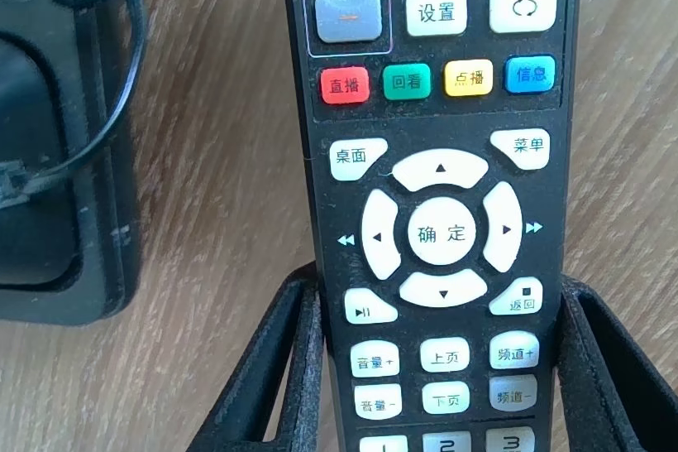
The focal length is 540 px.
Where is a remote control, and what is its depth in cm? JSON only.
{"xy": [433, 74], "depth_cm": 9.0}
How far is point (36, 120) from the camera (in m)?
0.091
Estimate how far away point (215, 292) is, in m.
0.144
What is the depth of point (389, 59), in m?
0.088
